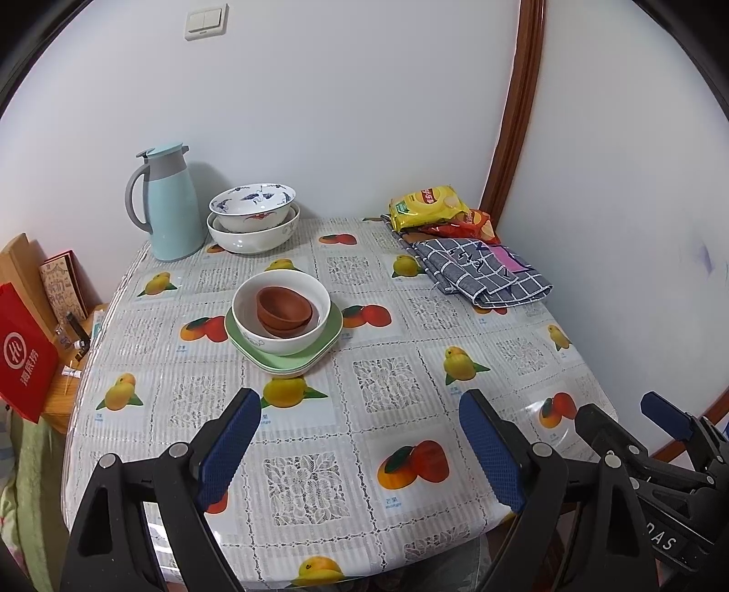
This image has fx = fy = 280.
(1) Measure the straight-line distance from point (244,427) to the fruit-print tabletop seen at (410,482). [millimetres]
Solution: 239 millimetres
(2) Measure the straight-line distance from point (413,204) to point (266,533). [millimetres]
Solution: 671 millimetres
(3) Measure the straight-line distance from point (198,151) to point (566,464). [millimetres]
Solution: 734 millimetres
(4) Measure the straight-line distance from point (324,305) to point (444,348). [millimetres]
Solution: 195 millimetres
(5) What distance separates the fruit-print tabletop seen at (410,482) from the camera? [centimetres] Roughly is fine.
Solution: 26 centimetres
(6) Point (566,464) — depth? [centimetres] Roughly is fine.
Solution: 6 centimetres
